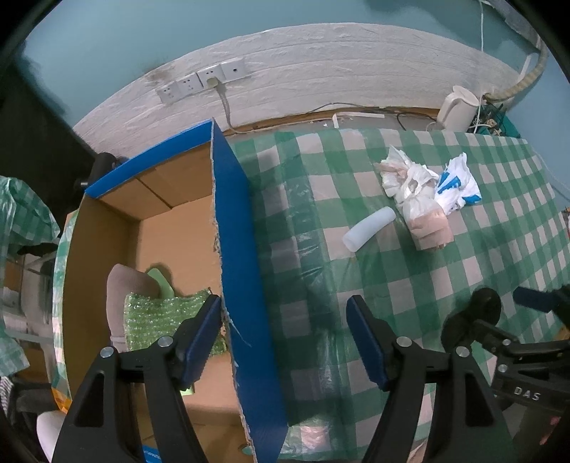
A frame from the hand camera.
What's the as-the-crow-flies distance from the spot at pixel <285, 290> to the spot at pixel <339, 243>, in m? 0.073
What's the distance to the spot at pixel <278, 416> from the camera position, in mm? 144
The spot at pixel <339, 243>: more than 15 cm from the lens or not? Yes.
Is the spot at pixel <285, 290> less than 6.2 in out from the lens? No.
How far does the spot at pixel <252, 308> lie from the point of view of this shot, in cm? 16.6
